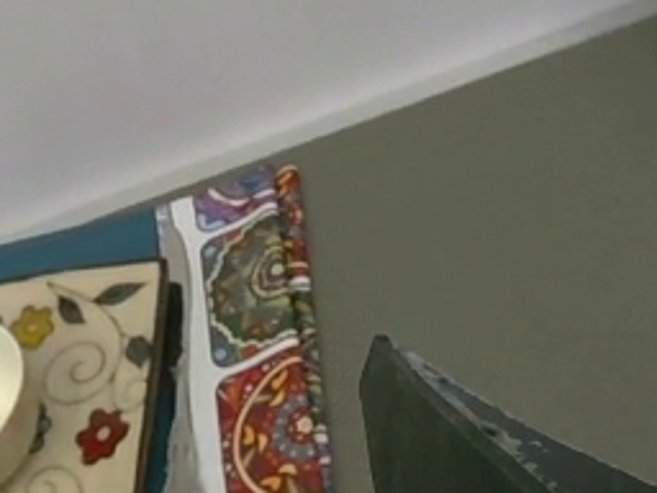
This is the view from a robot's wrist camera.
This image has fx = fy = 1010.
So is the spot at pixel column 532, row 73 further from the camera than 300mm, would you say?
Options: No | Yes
Yes
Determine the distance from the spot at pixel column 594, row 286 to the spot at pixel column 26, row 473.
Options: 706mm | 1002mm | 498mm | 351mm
351mm
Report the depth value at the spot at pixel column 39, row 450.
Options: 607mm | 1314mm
607mm
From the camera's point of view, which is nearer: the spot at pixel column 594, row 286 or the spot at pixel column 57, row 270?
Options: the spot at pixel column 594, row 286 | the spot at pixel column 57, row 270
the spot at pixel column 594, row 286
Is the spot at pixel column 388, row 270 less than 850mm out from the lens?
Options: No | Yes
Yes
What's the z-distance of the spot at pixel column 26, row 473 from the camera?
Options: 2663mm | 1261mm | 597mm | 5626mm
597mm
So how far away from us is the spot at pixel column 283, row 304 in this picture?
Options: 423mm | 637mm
637mm
